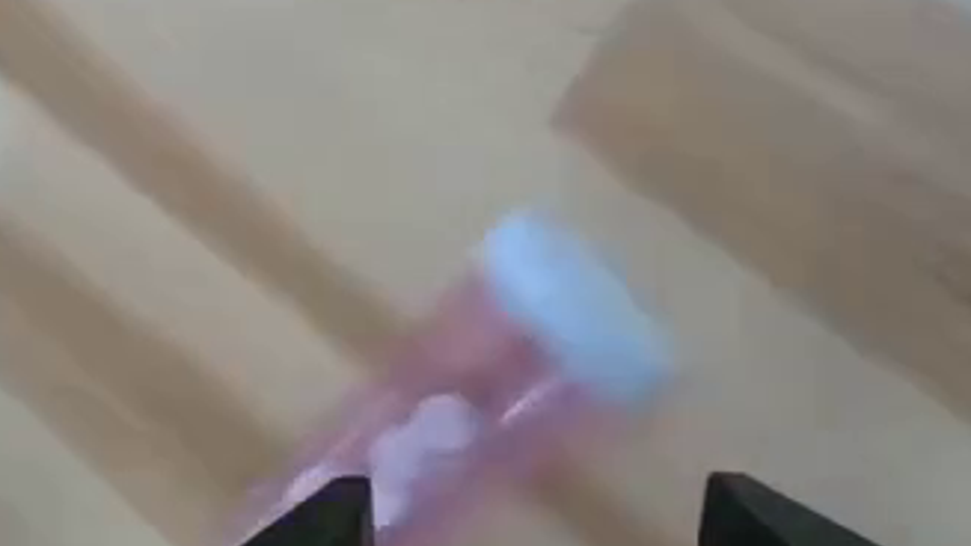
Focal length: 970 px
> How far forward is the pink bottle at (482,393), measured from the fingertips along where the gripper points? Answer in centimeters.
2.7
